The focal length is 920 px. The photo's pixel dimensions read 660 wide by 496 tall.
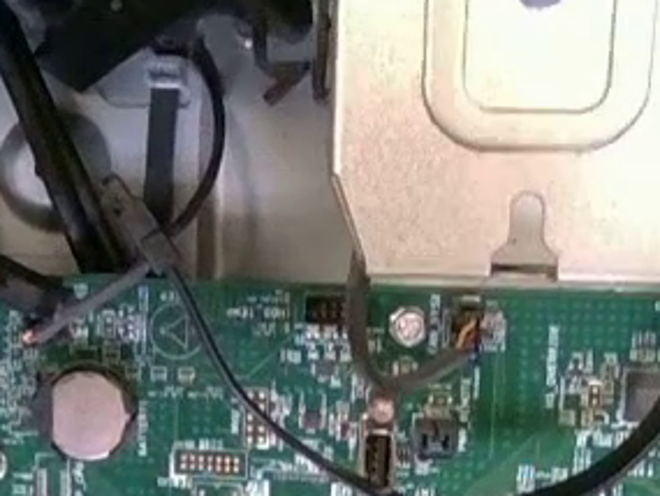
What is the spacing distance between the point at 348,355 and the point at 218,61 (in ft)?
0.24

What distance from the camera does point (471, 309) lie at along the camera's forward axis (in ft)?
0.66

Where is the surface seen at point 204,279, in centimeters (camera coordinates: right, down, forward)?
(-3.0, 0.8, 21.6)

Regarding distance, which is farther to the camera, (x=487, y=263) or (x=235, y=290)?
(x=235, y=290)

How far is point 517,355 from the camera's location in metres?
0.20

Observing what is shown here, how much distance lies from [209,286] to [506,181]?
9.9 cm

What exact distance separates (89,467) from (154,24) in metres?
0.10

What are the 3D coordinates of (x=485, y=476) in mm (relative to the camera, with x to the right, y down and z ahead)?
(34, 51, 203)

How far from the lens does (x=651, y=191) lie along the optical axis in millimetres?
118

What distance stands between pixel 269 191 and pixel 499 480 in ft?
0.27

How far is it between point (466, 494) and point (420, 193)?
0.11m

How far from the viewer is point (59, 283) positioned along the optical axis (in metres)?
0.18

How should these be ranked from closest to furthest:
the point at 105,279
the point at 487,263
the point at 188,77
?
the point at 487,263
the point at 105,279
the point at 188,77

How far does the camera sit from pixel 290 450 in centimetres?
20.3

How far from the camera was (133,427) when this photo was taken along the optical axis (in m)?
0.20

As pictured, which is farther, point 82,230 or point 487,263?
point 82,230

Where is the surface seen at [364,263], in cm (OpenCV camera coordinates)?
(0.4, 0.2, 11.8)

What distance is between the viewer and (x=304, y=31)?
0.15 meters

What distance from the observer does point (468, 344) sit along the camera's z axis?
19.7 cm

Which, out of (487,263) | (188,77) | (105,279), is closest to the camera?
(487,263)

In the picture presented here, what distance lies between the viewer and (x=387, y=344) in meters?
0.20

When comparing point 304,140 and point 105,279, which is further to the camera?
point 304,140
